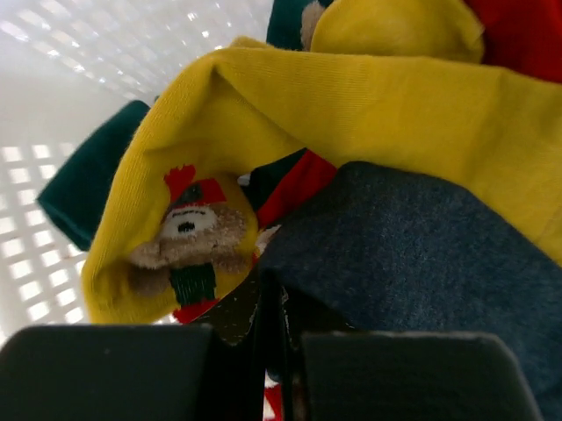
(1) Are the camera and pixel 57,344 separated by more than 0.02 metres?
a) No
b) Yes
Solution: b) Yes
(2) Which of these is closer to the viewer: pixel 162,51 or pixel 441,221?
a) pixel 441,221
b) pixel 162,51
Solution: a) pixel 441,221
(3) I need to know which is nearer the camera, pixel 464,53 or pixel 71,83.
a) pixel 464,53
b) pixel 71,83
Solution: a) pixel 464,53
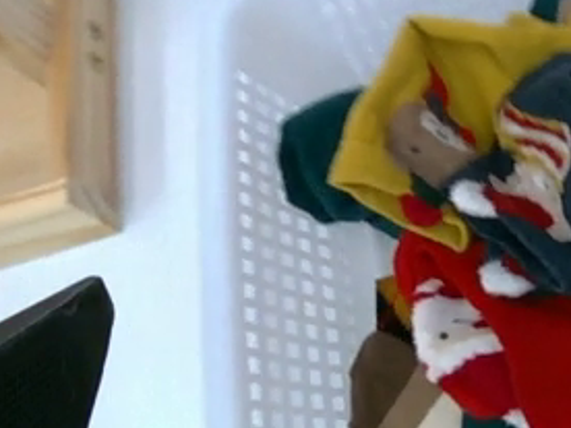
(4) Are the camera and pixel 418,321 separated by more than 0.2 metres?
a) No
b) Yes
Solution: b) Yes
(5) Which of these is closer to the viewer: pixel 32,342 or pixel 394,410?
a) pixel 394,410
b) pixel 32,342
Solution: b) pixel 32,342
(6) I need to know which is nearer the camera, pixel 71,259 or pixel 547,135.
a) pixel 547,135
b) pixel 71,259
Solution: a) pixel 547,135
